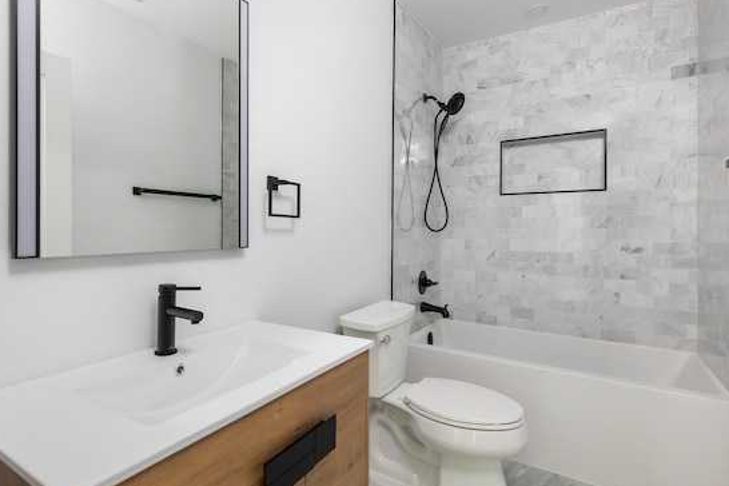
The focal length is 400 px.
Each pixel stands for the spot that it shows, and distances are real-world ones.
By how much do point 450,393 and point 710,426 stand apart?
101 cm

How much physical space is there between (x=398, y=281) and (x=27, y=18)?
1951 mm

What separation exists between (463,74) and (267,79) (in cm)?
186

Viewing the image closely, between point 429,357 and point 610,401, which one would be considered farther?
point 429,357

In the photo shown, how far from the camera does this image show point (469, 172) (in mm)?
2863

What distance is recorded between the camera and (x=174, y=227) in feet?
3.80

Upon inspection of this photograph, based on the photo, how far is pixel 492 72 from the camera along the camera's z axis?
110 inches

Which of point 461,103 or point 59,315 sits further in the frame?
point 461,103

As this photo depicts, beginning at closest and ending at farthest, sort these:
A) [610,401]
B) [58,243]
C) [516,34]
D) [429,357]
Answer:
[58,243], [610,401], [429,357], [516,34]

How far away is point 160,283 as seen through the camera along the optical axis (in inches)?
44.3

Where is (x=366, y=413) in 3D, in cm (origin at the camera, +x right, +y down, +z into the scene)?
(0, 51, 123)

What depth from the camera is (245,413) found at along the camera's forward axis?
30.2 inches

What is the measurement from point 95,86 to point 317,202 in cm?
92

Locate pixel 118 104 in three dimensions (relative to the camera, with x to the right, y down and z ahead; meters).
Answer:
(-0.64, -0.36, 1.02)

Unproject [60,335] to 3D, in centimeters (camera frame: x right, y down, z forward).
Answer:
(-70, 21, 90)

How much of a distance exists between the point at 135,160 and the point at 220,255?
1.28 feet

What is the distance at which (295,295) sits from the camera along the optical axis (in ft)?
5.28

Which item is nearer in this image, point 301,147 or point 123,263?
point 123,263

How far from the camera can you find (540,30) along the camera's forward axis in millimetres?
2635

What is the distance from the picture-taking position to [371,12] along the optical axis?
212 cm

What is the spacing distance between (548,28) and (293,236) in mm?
2232

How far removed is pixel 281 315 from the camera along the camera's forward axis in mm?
1539

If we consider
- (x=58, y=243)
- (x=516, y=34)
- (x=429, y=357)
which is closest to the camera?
(x=58, y=243)
